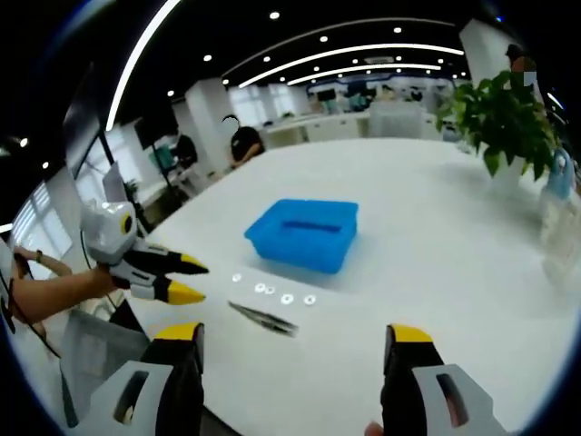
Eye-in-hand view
How far do you reckon pixel x=367, y=173 is from the blue container @ x=304, y=234? In cm, please. Reply in plain English. Answer: About 31.3 centimeters, straight-line.
What is the depth value of the blue container @ x=304, y=234? In cm, please. Reply in plain English. Answer: 37.0 centimeters, roughly.
Judging by depth only, is pixel x=246, y=202 nearer to the viewer than pixel x=200, y=98? Answer: yes
I need to know which is nearer the camera, pixel x=367, y=173 or pixel x=228, y=98. Reply in plain English. Answer: It's pixel x=367, y=173.
Work out how far pixel x=310, y=251 is from the camera's viewpoint. In cm, please. Reply in plain English. Answer: Roughly 26.9 centimeters from the viewpoint.
Pixel x=249, y=377 and pixel x=299, y=101: which is further from the camera? Reply in plain English. Answer: Pixel x=299, y=101 is farther.
